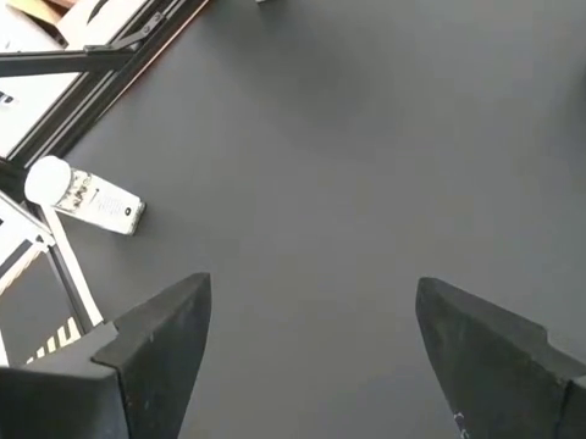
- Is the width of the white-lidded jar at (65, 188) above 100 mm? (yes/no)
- No.
